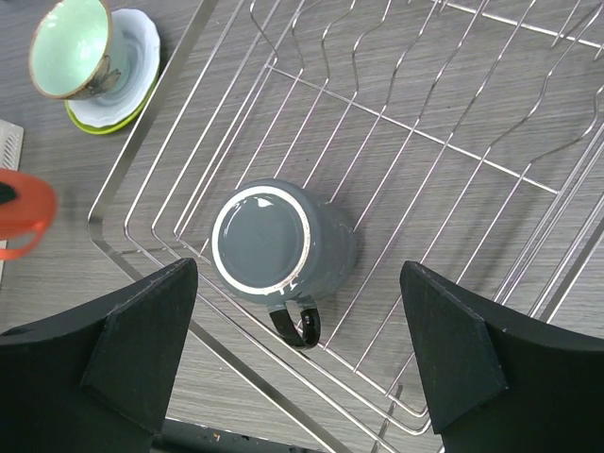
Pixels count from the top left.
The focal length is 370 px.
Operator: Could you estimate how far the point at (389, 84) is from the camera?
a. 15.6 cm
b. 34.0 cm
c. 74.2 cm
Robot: b
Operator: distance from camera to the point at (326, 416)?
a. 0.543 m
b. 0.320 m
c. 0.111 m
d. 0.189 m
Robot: b
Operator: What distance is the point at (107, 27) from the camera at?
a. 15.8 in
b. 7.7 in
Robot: a
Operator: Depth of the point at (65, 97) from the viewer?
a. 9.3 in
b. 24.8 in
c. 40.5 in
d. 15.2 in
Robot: d
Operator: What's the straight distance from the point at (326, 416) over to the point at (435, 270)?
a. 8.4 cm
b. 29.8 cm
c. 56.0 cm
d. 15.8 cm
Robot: d
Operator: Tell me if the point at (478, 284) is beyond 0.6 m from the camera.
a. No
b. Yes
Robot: a
